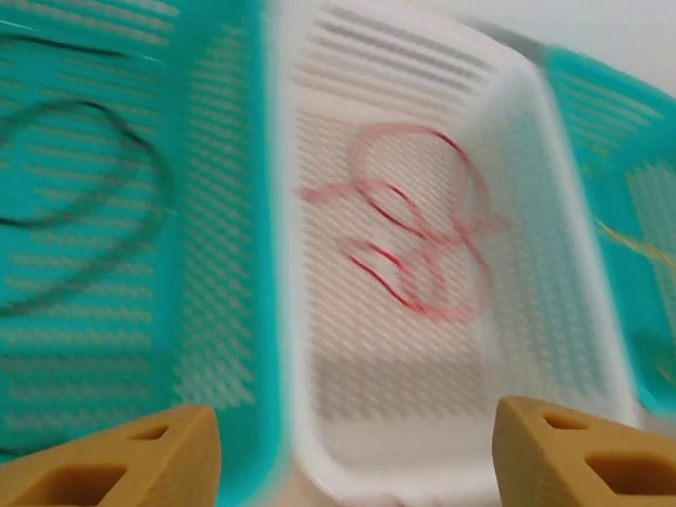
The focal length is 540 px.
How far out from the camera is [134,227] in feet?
1.175

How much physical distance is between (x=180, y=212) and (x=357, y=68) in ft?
0.657

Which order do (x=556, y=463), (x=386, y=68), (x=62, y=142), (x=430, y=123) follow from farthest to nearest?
(x=430, y=123)
(x=386, y=68)
(x=62, y=142)
(x=556, y=463)

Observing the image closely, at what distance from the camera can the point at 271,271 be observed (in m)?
0.281

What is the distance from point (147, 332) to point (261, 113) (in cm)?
15.3

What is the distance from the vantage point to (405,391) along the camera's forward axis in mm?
414

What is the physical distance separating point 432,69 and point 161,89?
0.231 meters

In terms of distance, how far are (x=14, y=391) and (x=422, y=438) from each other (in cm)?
27.2

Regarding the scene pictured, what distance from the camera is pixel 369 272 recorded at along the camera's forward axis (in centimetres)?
43.4

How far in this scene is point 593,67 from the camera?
54.2 centimetres

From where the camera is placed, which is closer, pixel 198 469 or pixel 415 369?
pixel 198 469

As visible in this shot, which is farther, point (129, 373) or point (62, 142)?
point (62, 142)

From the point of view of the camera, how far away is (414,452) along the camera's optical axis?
40.4 cm

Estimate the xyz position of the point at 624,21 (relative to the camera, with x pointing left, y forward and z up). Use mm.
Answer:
(-339, 613, 274)

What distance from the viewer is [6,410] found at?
29.2 centimetres

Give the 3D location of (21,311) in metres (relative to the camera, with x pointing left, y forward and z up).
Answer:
(0.180, 0.310, -0.033)

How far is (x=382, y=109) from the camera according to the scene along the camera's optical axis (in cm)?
49.5

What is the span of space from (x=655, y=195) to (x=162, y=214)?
22.59 inches

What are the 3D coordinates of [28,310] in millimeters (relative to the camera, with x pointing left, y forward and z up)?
(178, 312, -32)

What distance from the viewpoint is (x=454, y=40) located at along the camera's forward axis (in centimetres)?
44.8

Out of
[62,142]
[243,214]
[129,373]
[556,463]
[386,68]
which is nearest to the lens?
[556,463]

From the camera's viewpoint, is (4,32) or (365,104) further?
(365,104)
